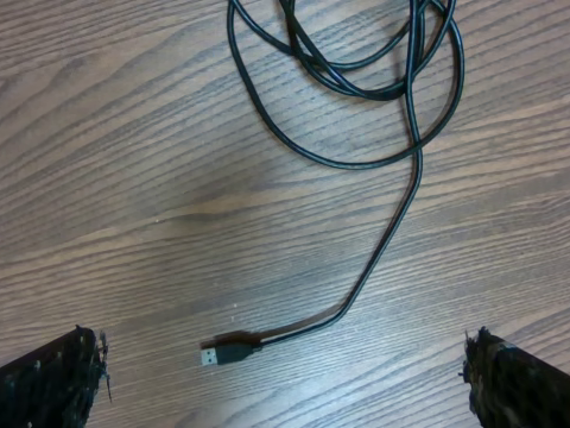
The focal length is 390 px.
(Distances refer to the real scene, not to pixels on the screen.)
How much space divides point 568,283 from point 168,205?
322 millimetres

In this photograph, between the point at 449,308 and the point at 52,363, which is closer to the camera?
the point at 52,363

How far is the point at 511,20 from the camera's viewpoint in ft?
0.882

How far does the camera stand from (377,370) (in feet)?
1.034

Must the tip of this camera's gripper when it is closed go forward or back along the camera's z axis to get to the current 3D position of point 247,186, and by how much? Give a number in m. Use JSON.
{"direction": "forward", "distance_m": 0.189}

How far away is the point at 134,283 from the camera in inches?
11.63

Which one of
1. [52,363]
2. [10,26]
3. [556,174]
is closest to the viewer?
[52,363]

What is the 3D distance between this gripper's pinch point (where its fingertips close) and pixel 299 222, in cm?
19.8

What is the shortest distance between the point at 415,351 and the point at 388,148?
0.546 ft

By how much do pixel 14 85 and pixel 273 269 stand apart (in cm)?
22.4

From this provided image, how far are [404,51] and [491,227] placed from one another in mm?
148

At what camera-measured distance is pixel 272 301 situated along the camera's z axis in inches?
11.87

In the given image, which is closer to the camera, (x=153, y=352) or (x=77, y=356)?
(x=77, y=356)

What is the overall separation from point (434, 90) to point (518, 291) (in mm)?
174

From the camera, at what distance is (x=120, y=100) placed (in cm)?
27.1

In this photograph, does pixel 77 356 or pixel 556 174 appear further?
pixel 556 174

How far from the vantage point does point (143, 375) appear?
0.309 m

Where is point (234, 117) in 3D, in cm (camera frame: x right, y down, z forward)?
(-3.6, -6.9, 27.5)

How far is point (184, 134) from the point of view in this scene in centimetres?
27.7

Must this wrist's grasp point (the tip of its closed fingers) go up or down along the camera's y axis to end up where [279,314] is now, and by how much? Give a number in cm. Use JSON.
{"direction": "down", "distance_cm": 4.5}

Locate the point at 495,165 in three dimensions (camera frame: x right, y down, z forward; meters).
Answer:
(0.159, -0.036, 0.287)

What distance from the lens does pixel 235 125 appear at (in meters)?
0.277

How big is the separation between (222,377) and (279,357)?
4.9 centimetres

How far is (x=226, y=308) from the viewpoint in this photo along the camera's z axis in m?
0.301

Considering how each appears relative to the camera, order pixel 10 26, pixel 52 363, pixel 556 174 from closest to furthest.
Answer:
pixel 52 363 < pixel 10 26 < pixel 556 174

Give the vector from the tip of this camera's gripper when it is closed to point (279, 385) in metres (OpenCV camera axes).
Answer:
(-0.005, 0.107, 0.220)

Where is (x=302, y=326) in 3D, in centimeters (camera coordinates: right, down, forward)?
(1.4, 8.9, 30.6)
